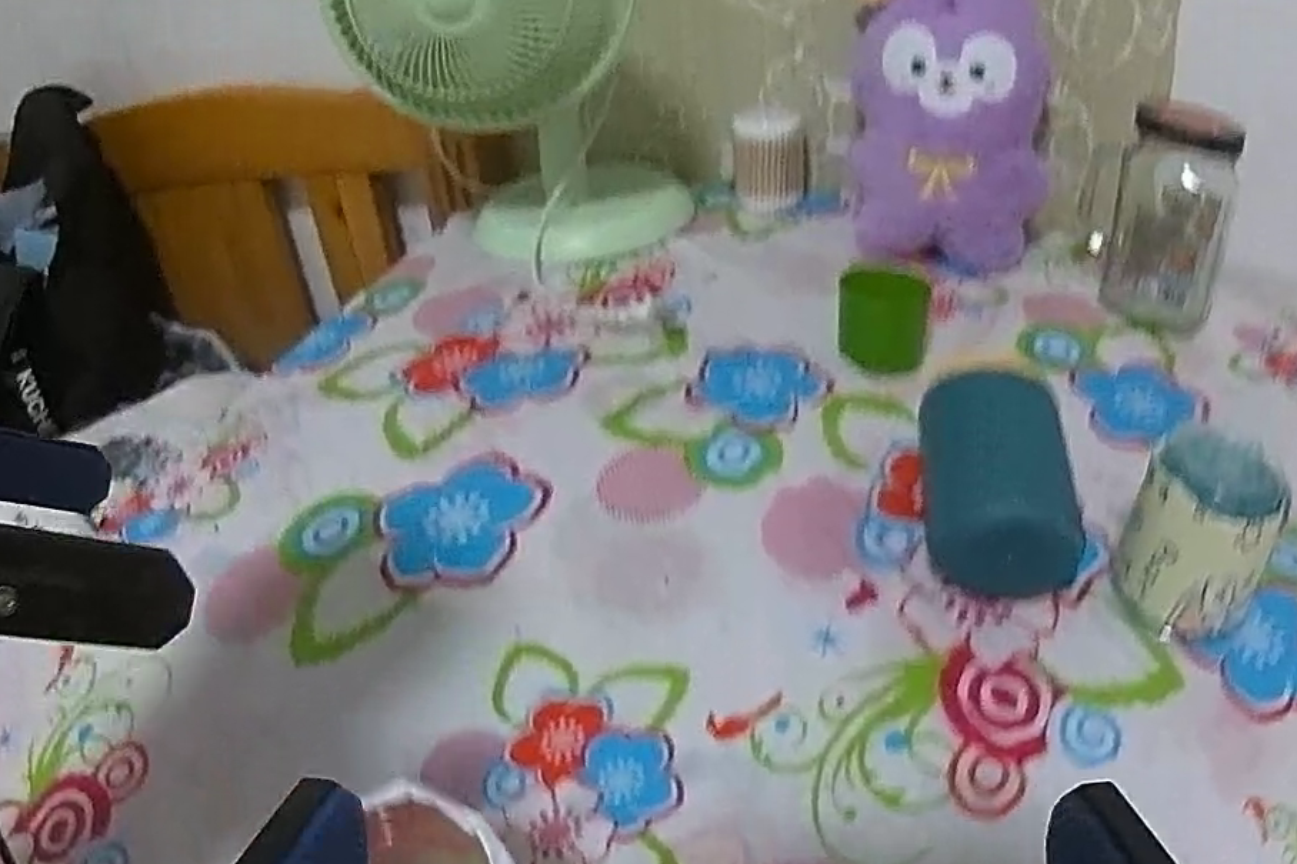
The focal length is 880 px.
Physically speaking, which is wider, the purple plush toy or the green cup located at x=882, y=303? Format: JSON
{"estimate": "purple plush toy"}

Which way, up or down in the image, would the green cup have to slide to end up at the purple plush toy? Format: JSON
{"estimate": "up"}

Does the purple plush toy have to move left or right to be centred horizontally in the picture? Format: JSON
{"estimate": "left"}

